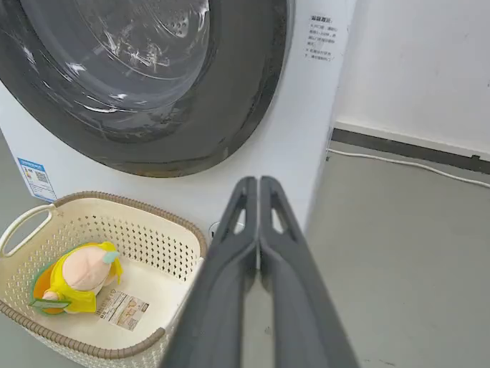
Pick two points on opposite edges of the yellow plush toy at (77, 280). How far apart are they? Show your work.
Real size ≈ 8.1 cm
Edge pixels: (58, 260), (95, 298)
Apparent size = √((95 - 58)² + (298 - 260)²) = 53 px
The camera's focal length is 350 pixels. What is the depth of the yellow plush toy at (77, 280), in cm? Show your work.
Depth = focal length × real size / apparent size = 350 × 8.1 / 53 = 53.5 cm
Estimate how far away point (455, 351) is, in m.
0.584
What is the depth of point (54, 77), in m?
0.528
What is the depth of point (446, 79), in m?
0.858
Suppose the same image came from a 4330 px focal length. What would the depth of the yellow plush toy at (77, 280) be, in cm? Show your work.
Depth = focal length × real size / apparent size = 4330 × 8.1 / 53 = 661.8 cm
